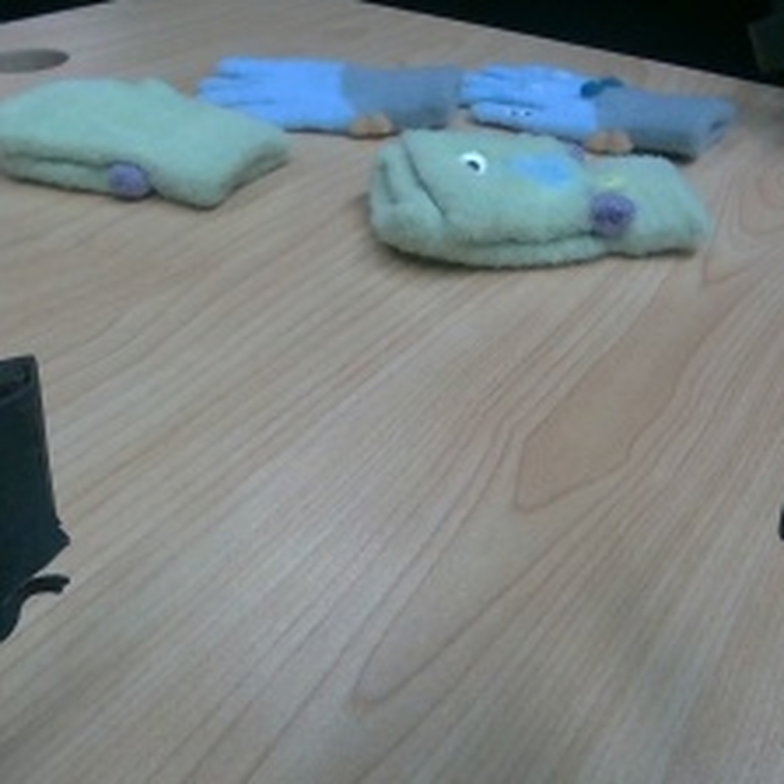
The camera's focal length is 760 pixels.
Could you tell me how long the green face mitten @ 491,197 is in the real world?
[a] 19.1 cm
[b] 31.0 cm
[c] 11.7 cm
[c] 11.7 cm

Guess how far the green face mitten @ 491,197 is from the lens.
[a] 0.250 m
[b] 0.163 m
[a] 0.250 m

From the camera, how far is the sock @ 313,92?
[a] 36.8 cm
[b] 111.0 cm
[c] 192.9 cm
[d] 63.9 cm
[a] 36.8 cm

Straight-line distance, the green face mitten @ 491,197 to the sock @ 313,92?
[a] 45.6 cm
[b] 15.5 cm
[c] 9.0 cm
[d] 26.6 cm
[b] 15.5 cm

